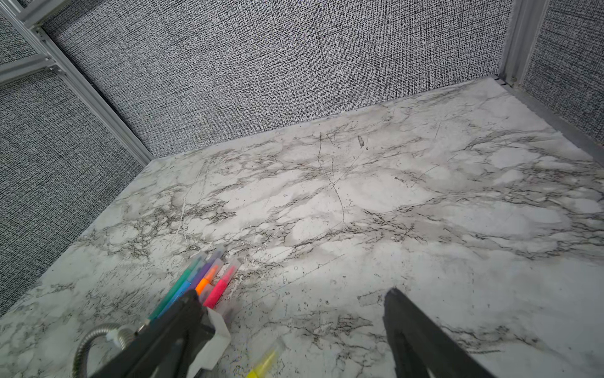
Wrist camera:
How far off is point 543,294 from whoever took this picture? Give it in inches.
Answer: It's roughly 8 in from the lens.
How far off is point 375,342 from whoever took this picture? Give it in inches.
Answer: It's roughly 9 in from the lens.
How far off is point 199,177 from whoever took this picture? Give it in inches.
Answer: It's roughly 24 in from the lens.
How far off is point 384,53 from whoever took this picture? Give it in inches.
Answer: It's roughly 21 in from the lens.
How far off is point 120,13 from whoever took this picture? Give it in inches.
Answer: It's roughly 23 in from the lens.
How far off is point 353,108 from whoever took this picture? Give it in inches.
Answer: It's roughly 24 in from the lens.
